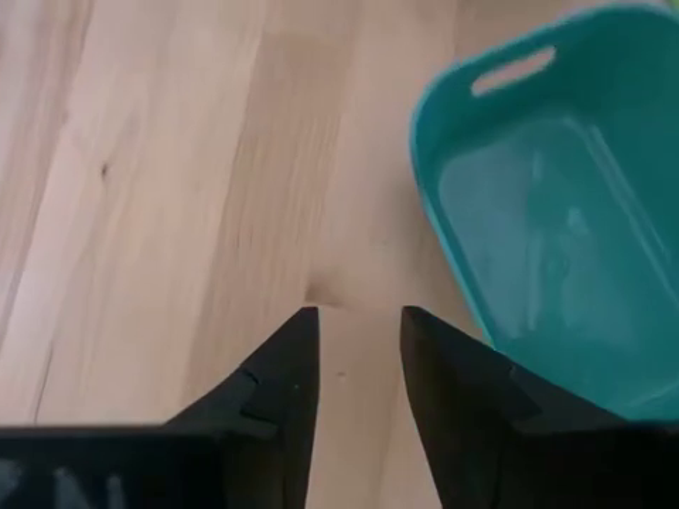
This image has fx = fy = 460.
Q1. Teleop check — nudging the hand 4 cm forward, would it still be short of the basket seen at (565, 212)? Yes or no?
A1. yes

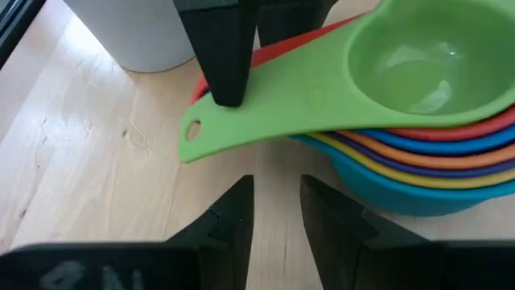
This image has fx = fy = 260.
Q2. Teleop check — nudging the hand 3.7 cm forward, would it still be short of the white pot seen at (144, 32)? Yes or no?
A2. yes

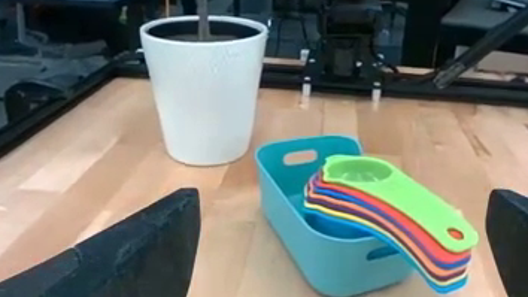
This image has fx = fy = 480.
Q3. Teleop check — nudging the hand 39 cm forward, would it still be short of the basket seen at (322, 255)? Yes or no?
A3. no

